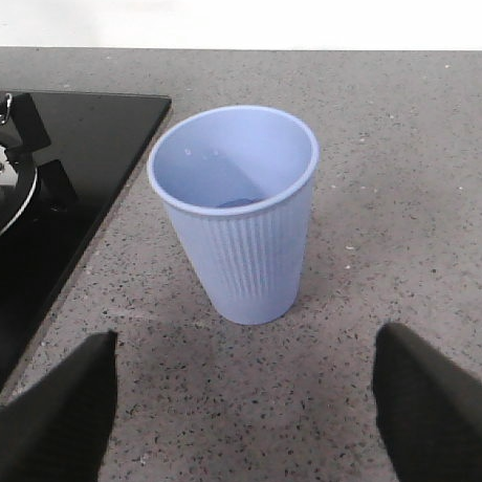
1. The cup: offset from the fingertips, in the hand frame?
left: 0.4 centimetres; up: 0.0 centimetres; forward: 10.8 centimetres
